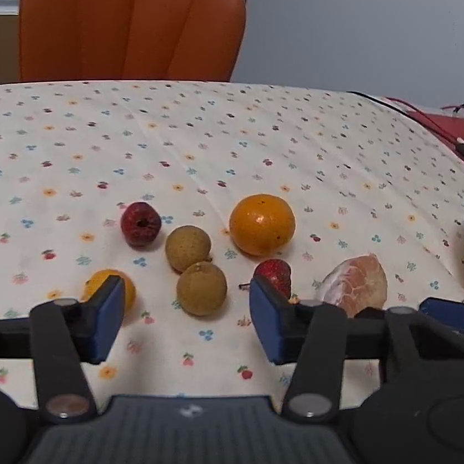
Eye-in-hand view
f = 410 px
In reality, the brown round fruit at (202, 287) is 3 centimetres wide.
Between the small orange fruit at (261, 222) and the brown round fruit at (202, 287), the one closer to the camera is the brown round fruit.
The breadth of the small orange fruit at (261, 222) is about 4 centimetres.
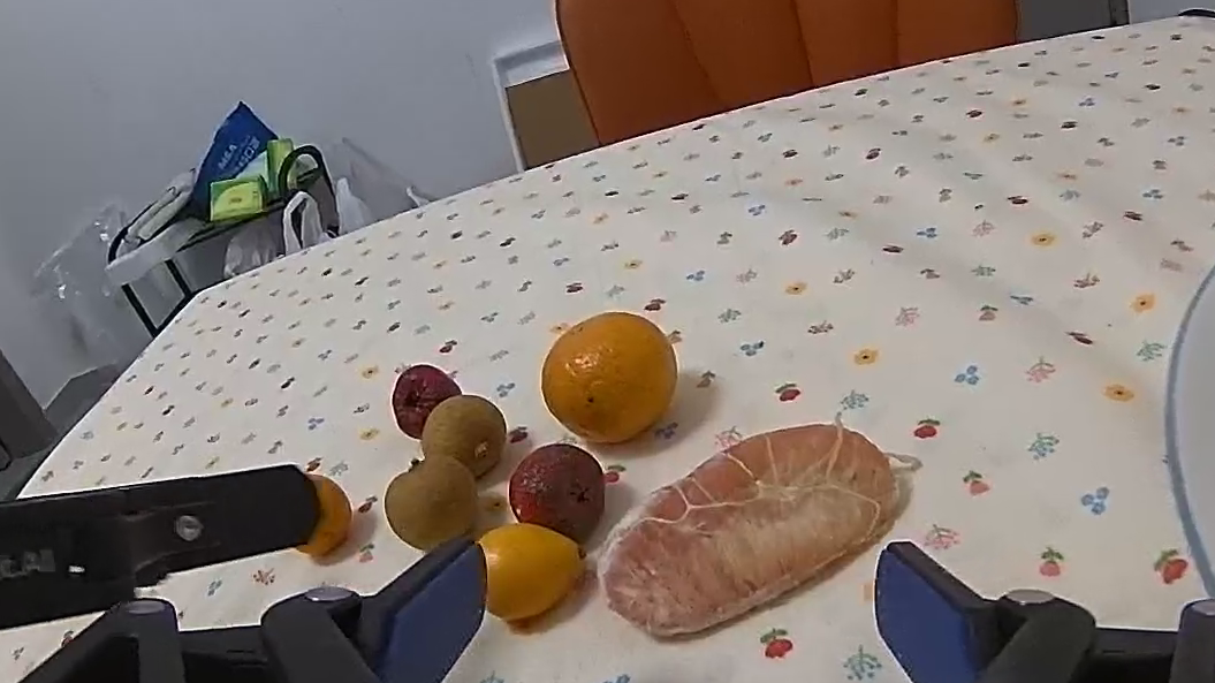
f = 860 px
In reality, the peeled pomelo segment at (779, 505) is 4 centimetres wide.
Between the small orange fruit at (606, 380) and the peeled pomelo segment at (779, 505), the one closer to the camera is the peeled pomelo segment.
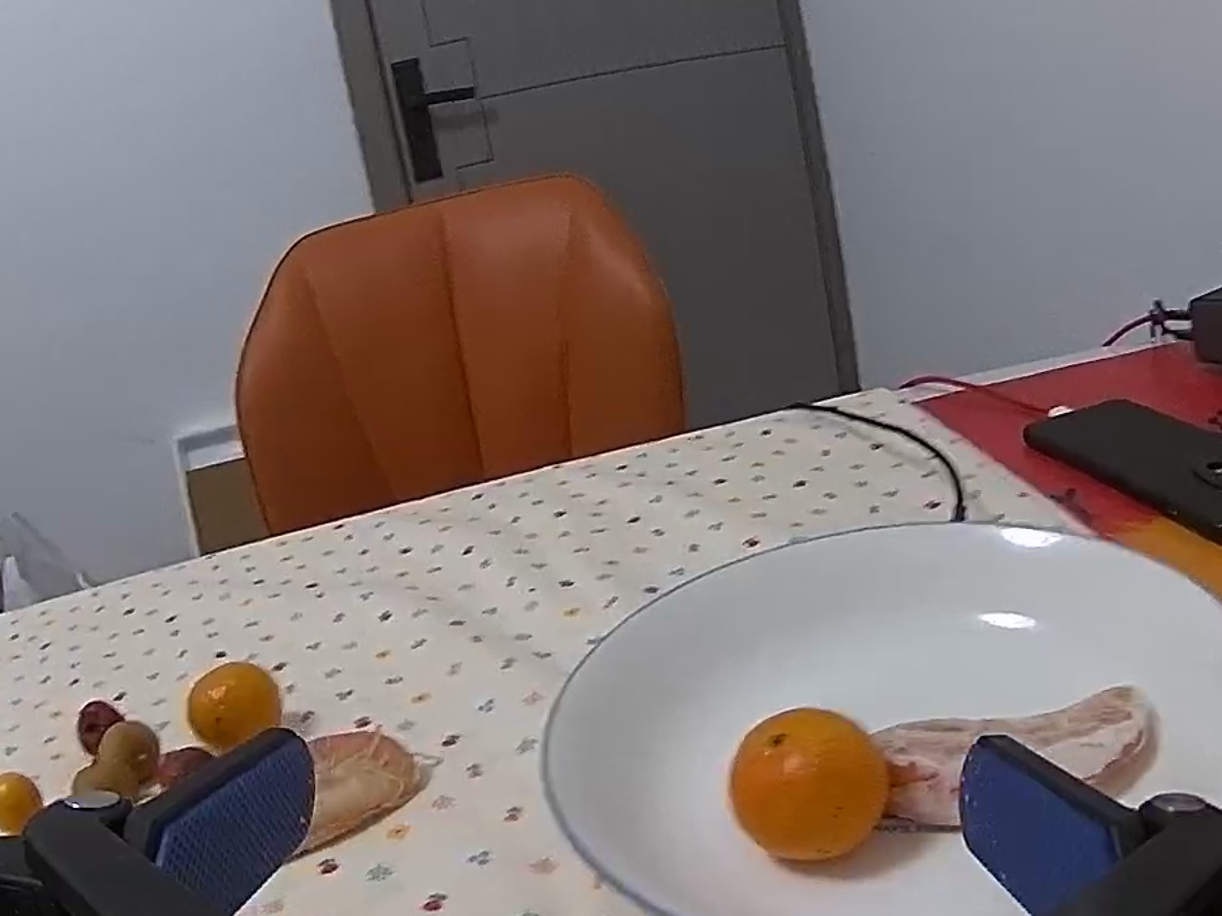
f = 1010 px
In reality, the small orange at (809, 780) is 4 centimetres wide.
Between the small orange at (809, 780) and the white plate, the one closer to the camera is the small orange.
